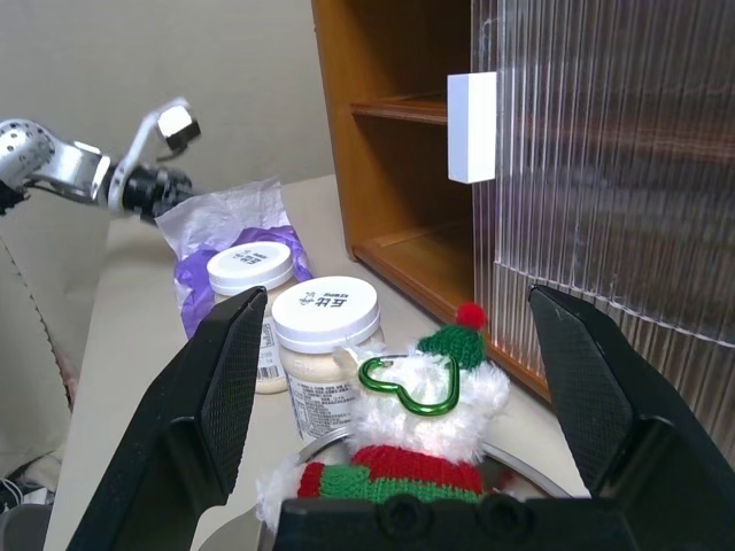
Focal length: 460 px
- Am I right that the point at <318, 490> is closer to the camera than the point at <577, 172>, or not?
A: Yes
B: No
- A
- hey which is further back, the point at <154, 214> or the point at <276, 426>
A: the point at <276, 426>
B: the point at <154, 214>
- B
- Is the point at <696, 452> more distant from the camera than 100mm?
A: No
B: Yes
- A
- How far into the scene is the point at <300, 398>, counting from the camera?
A: 127mm
B: 230mm
C: 70mm
- B
- In three-dimensional space, how far apart are the point at <319, 342> and the point at <154, 214>?
A: 501mm
B: 218mm
C: 759mm
D: 331mm
- D
- How far off is the point at <319, 342> from whoever took this picture?
A: 211mm
B: 127mm
C: 46mm
D: 77mm
- A
- Give an estimate of the distance between the point at <300, 398> and the point at <696, 452>.
A: 507mm
B: 310mm
C: 189mm
- C
